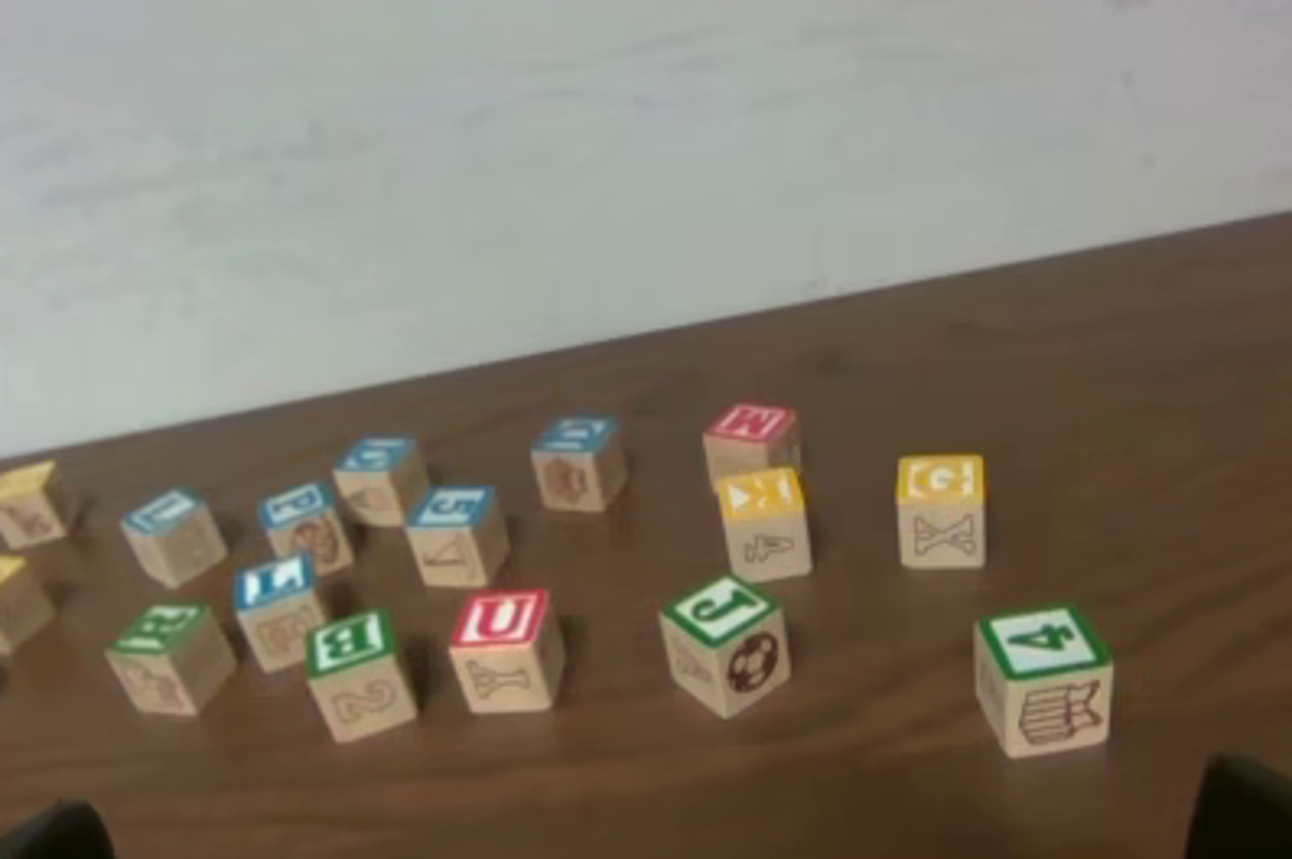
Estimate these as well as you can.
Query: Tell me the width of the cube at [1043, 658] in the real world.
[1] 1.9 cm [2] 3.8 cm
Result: [2] 3.8 cm
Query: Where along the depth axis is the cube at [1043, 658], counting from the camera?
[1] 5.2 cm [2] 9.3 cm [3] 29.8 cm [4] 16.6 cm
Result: [3] 29.8 cm
